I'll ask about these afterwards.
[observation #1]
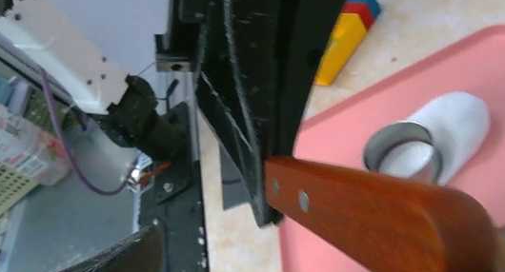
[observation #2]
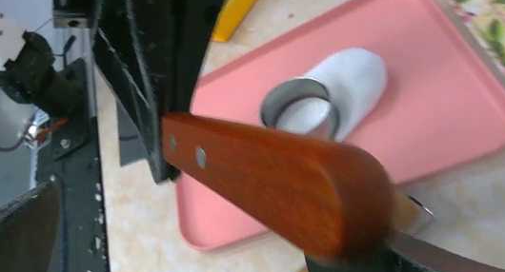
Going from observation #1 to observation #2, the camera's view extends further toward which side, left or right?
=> right
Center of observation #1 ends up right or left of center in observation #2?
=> left
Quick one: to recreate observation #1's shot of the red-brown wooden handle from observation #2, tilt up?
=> yes
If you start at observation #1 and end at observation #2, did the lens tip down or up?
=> down
